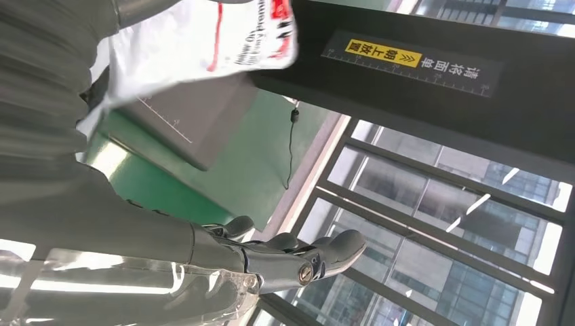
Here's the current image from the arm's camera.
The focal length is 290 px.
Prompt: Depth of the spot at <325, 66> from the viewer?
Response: 38.2 cm

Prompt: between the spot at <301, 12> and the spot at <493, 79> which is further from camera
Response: the spot at <301, 12>

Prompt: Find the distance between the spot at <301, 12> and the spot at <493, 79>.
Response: 27.0 cm

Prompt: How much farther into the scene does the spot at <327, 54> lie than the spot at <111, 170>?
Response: 6.0 cm

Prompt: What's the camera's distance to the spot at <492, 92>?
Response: 30.9 cm

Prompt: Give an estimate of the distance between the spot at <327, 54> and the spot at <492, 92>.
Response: 19.6 cm

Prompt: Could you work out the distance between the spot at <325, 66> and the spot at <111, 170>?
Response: 28.8 cm

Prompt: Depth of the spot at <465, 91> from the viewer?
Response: 31.9 cm

